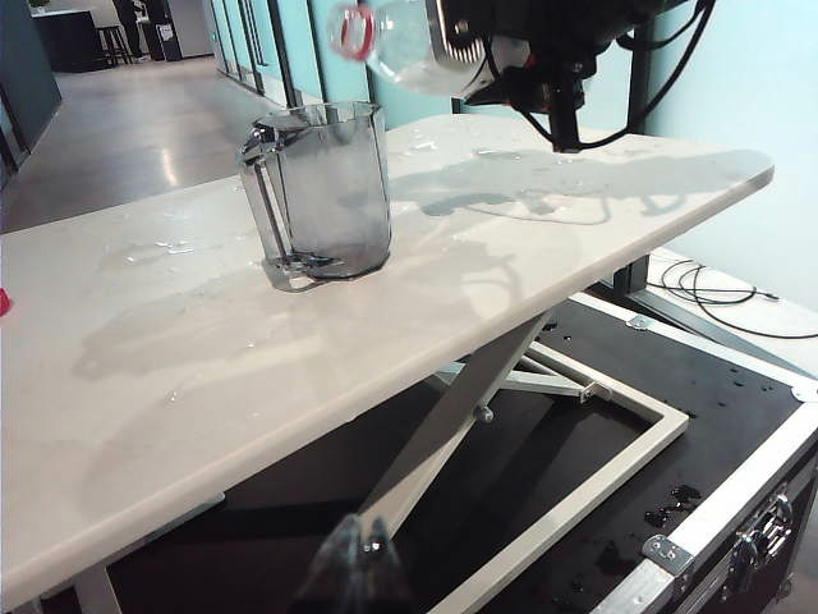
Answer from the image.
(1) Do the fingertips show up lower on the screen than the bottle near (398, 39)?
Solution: yes
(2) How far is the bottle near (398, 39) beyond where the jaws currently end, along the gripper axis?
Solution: 13.5 inches
